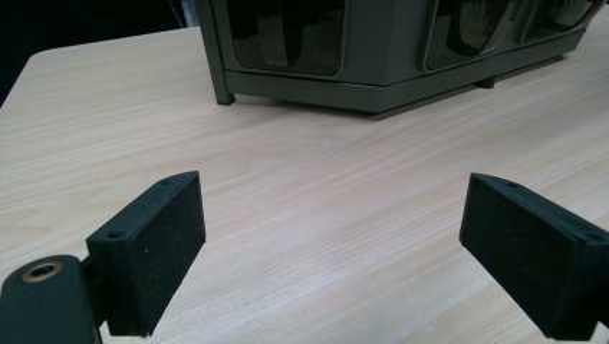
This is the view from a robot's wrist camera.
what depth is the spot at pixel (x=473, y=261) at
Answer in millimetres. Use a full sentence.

From the lens, the spot at pixel (x=473, y=261) is about 145 millimetres away.

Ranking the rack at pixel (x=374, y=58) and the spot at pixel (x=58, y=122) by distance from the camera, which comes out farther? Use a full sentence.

For the rack at pixel (x=374, y=58) versus the spot at pixel (x=58, y=122), the deeper object is the spot at pixel (x=58, y=122).

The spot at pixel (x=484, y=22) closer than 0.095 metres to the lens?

nope

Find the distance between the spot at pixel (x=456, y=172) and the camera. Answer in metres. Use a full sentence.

In this image, the depth of the spot at pixel (x=456, y=172) is roughly 0.197 metres.

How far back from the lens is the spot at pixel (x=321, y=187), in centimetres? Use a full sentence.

The z-distance from the camera to the spot at pixel (x=321, y=187) is 19.0 centimetres.

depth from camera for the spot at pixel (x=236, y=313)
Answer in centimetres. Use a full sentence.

The spot at pixel (x=236, y=313) has a depth from the camera of 12.9 centimetres.

